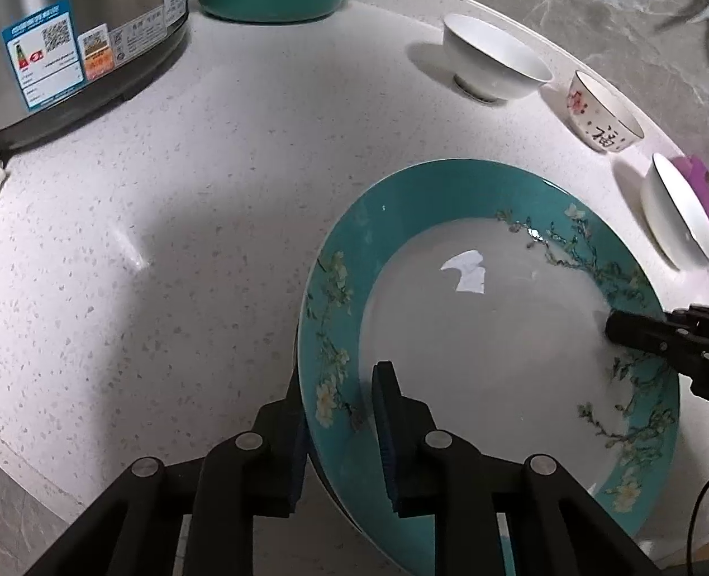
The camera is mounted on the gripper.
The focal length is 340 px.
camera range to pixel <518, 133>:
23 cm
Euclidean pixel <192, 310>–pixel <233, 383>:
3 cm
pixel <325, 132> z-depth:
18 cm
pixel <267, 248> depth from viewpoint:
14 cm
